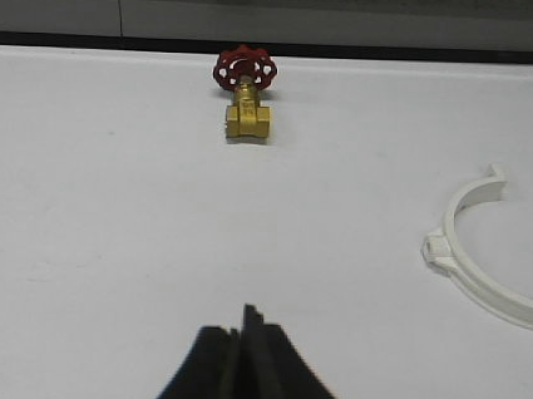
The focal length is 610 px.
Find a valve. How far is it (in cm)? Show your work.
Pixel: (243, 70)
Edge pixels: (245, 45), (245, 134)
Span in pixels = 134 - 45 = 89 px
Physical span ≈ 7.1 cm
Depth = focal length · physical span / span in pixels = 610 · 7.1 / 89 = 48.7 cm
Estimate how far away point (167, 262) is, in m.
0.401
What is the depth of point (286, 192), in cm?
45.4
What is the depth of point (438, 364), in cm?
36.3
